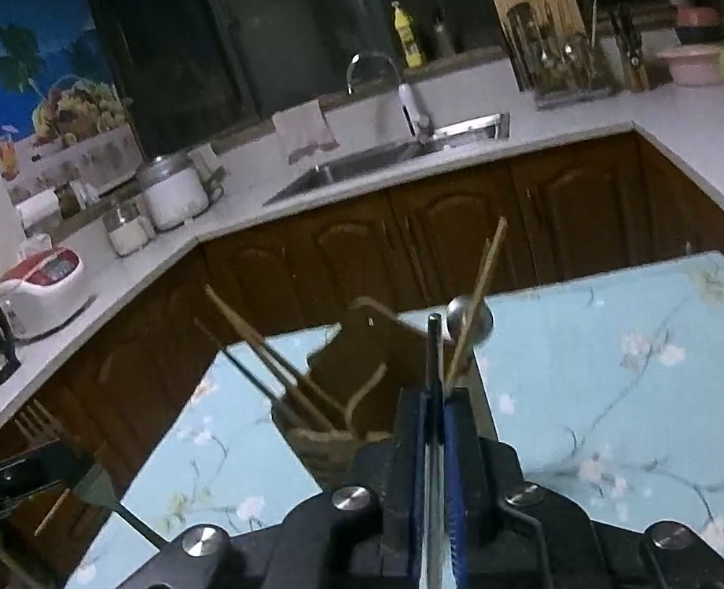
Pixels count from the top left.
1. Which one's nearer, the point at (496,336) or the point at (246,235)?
point at (496,336)
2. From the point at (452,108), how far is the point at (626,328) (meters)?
1.40
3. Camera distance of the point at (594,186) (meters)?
1.16
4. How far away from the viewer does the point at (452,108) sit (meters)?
1.67
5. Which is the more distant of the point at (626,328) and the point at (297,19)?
point at (297,19)
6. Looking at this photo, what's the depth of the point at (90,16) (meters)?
1.94
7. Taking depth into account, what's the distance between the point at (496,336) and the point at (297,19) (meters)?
1.83
